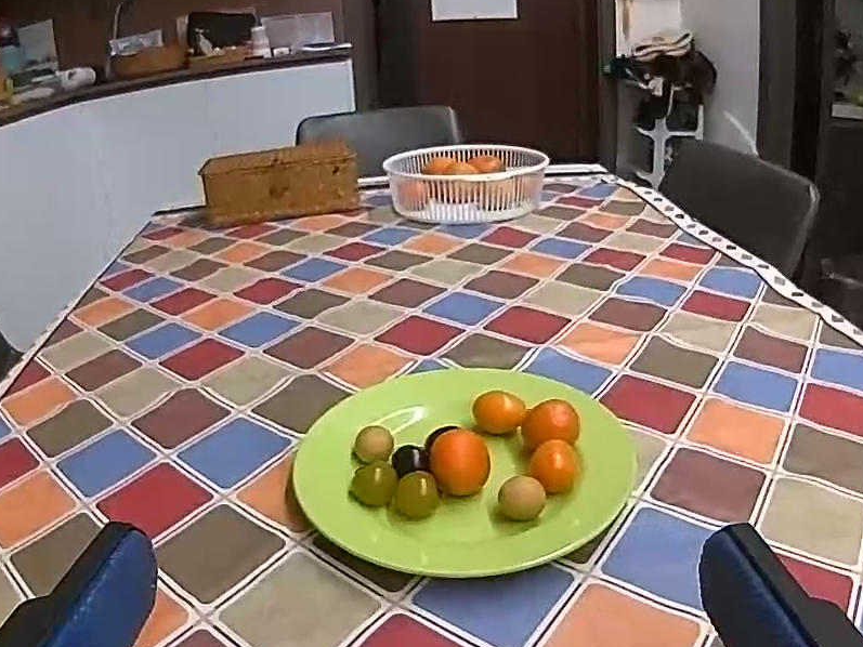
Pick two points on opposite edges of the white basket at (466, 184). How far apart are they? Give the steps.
True span ≈ 23.5 cm
Edges: (387, 182), (543, 182)
Span in pixels = 543 - 387 = 156 px
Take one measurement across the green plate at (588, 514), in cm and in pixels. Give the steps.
True span ≈ 21.8 cm
Edges: (290, 473), (637, 473)
Span in pixels = 637 - 290 = 347 px
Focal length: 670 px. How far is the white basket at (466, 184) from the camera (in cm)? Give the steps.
Distance = focal length * true span / span in pixels = 670 * 23.5 / 156 = 100.9 cm
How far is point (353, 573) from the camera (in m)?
0.360
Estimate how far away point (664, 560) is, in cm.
34.8
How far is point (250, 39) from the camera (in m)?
2.006
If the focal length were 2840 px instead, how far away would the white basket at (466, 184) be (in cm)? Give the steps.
Distance = focal length * true span / span in pixels = 2840 * 23.5 / 156 = 427.8 cm
